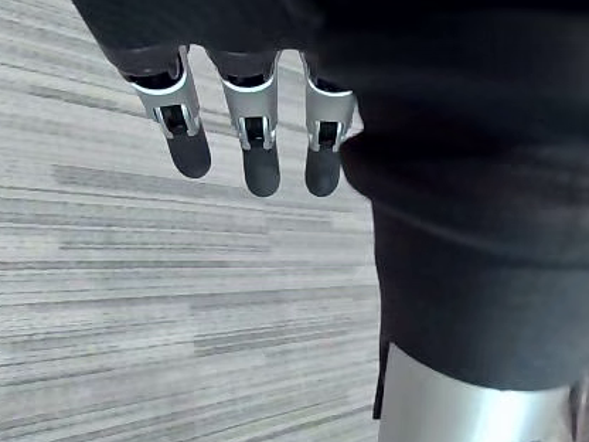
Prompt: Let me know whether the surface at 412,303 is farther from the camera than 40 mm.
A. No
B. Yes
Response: B. Yes

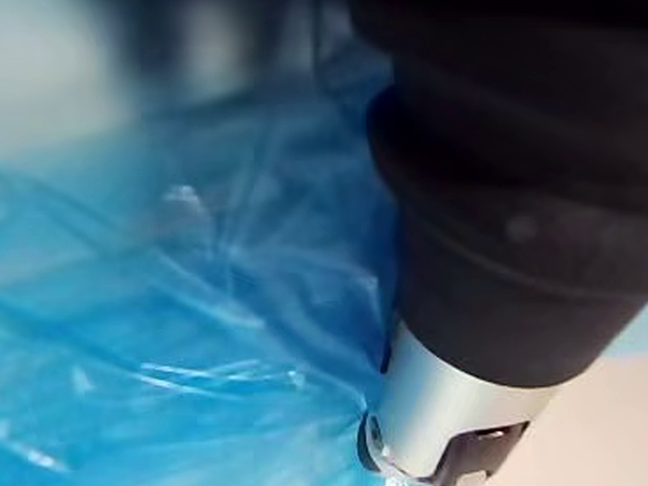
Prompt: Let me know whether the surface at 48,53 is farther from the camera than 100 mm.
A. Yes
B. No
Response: A. Yes

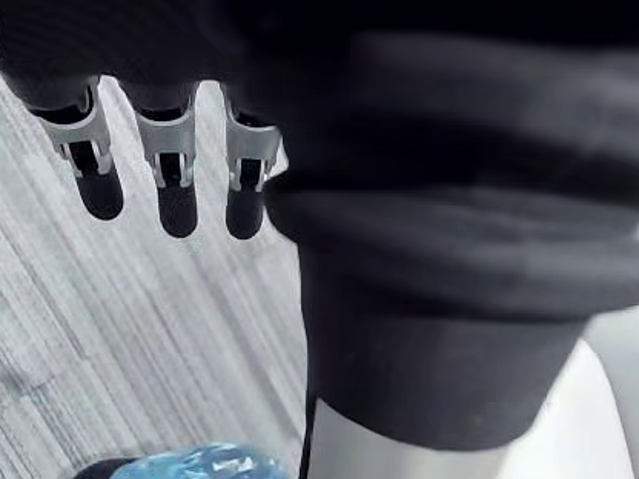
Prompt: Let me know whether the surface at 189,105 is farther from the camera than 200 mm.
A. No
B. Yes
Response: A. No

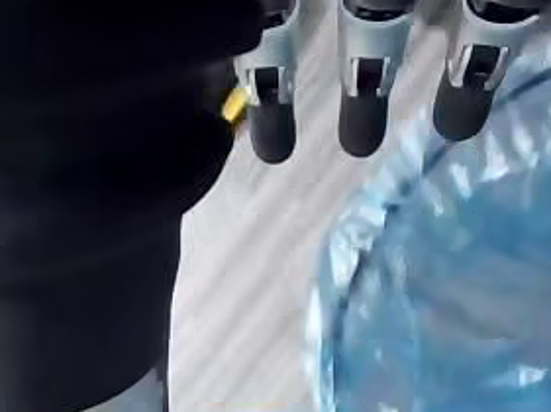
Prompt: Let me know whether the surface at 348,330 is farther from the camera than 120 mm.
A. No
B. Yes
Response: B. Yes

